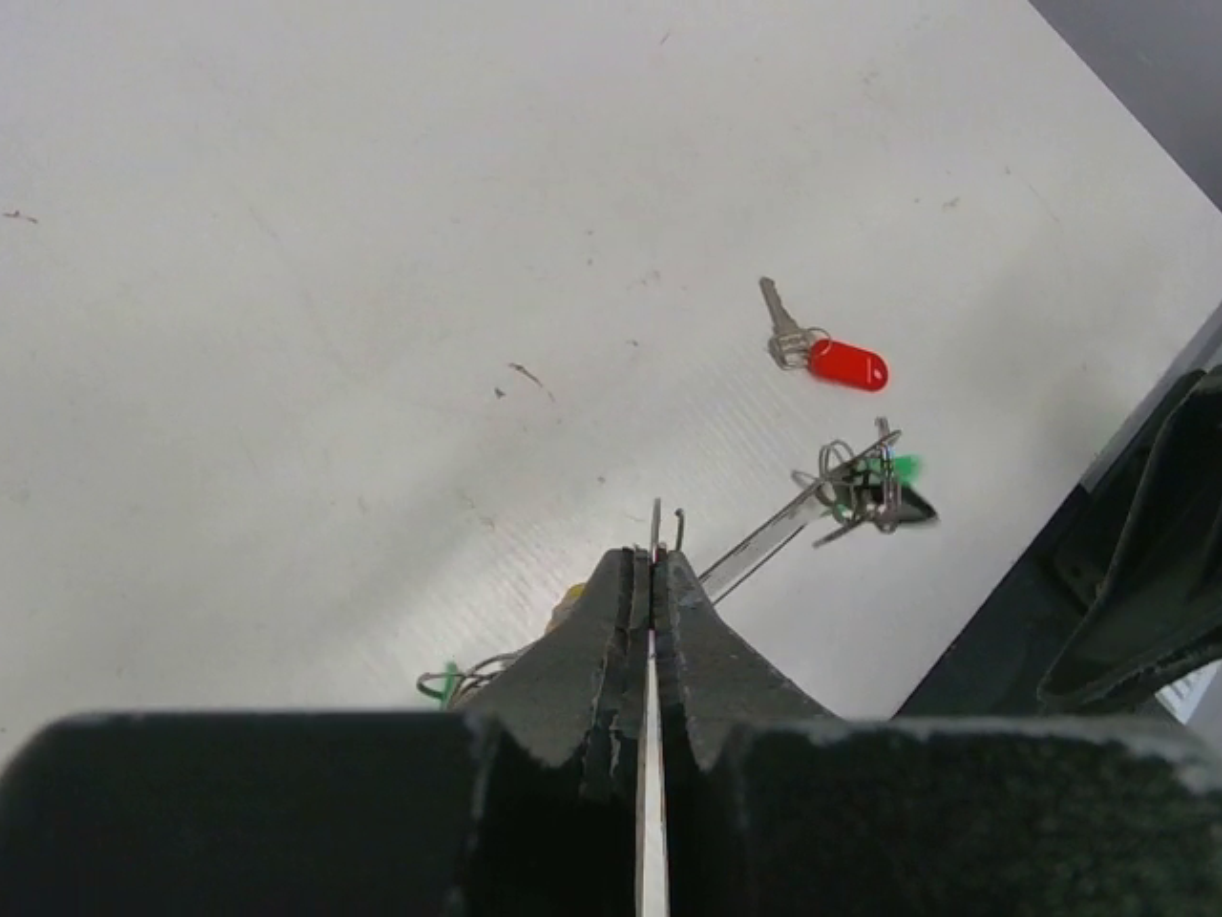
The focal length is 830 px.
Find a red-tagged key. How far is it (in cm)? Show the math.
Position in the image: (844, 363)
Edge pixels: (810, 354), (886, 375)
Apparent span = √((886 − 810)² + (375 − 354)²) = 79 px
Actual span ≈ 4.3 cm
Distance = focal length × actual span ÷ apparent span = 830 × 4.3 ÷ 79 = 45.2 cm
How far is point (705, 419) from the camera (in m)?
0.39
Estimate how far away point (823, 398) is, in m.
0.42
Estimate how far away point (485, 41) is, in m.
0.42
